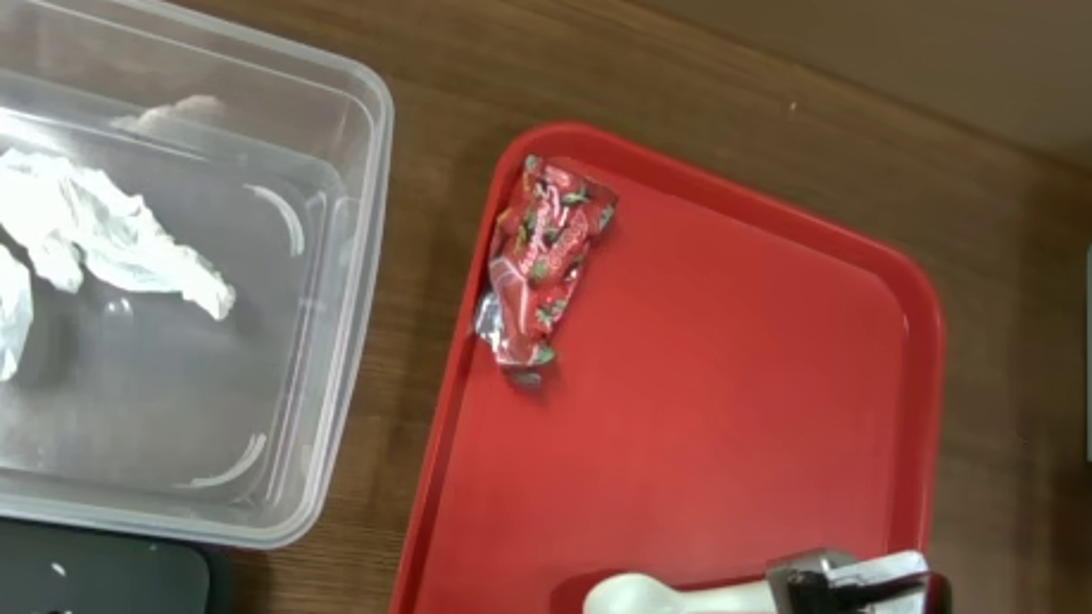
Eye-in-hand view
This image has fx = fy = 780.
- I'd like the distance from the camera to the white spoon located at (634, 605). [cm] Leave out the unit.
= 38.6
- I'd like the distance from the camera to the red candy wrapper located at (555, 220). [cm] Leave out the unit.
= 40.4
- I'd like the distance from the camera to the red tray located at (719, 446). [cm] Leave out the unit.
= 43.0
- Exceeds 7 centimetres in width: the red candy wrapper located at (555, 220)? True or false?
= False
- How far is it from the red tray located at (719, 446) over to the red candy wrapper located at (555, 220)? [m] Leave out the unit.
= 0.155
